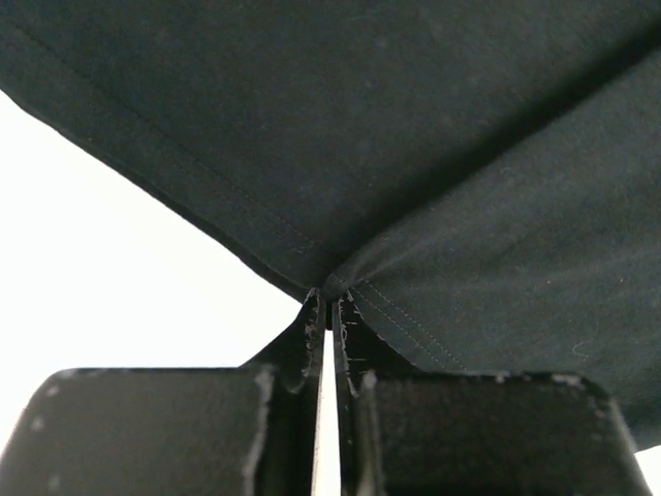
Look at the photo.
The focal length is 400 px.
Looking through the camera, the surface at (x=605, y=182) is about 121 mm away.
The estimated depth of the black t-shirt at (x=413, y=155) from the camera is 123 mm.
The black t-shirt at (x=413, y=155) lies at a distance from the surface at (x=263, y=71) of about 50 mm.
